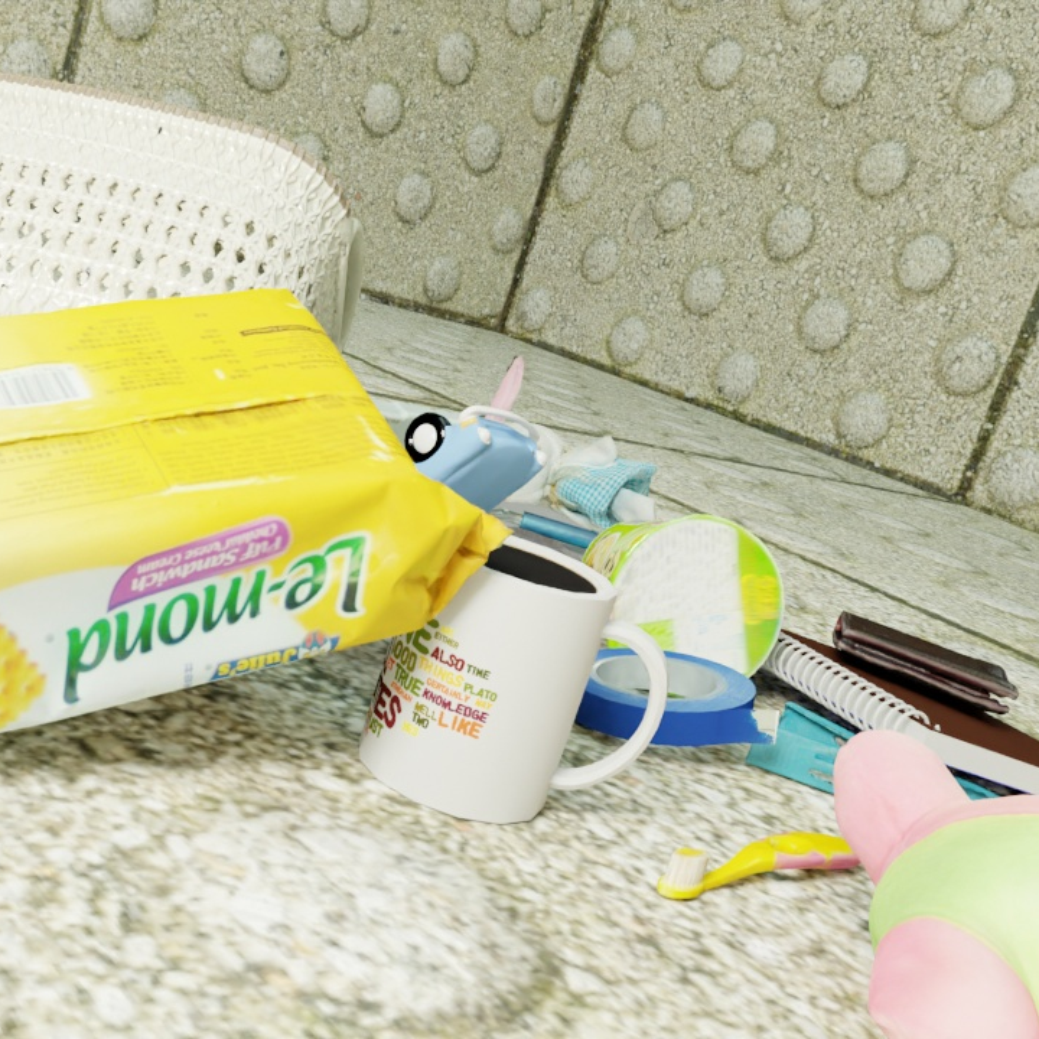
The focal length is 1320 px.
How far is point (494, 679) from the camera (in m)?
0.463
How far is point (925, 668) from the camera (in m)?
0.767
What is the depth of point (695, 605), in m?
0.698
